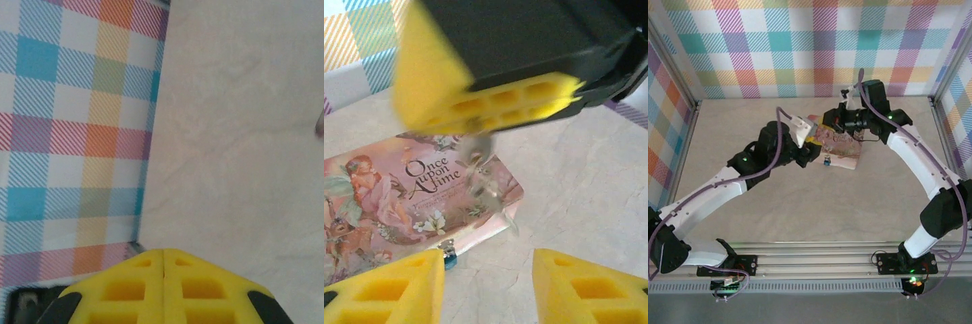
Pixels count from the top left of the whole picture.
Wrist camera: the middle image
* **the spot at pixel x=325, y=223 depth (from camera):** 29.5 cm
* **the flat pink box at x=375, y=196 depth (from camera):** 32.4 cm
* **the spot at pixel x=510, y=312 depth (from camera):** 33.3 cm
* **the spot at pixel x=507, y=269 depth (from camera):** 36.6 cm
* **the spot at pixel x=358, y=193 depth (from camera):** 32.3 cm
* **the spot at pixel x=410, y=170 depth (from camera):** 35.4 cm
